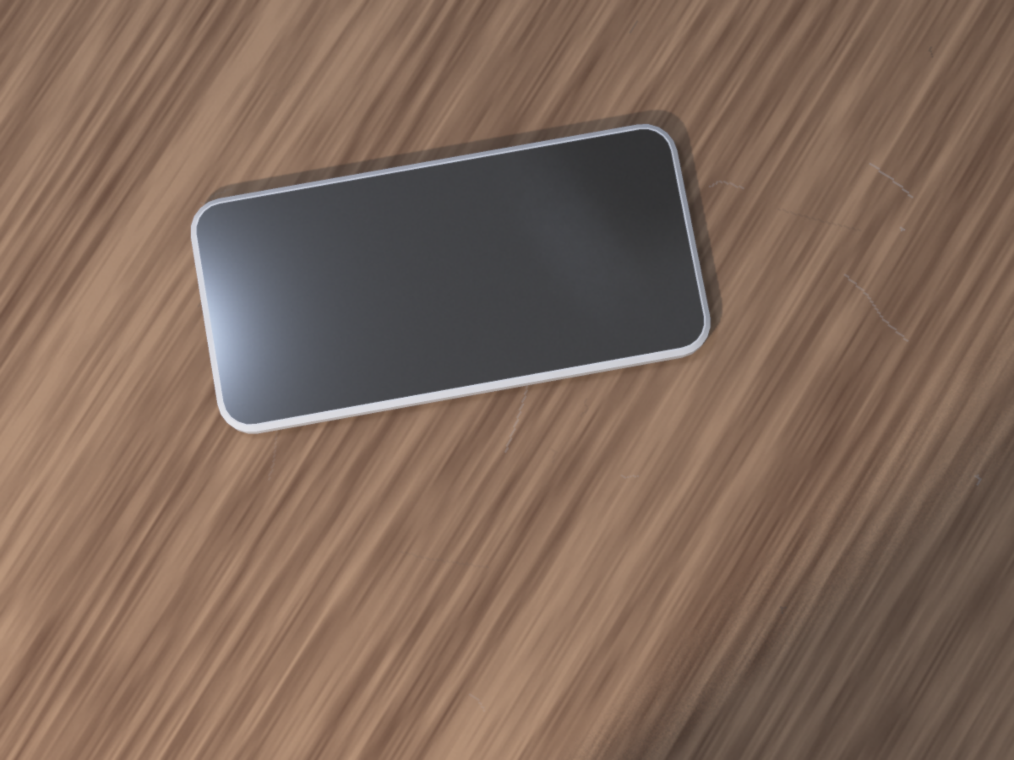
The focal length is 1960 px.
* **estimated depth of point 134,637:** 57 cm
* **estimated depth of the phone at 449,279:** 58 cm
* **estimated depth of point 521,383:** 58 cm
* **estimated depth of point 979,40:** 60 cm
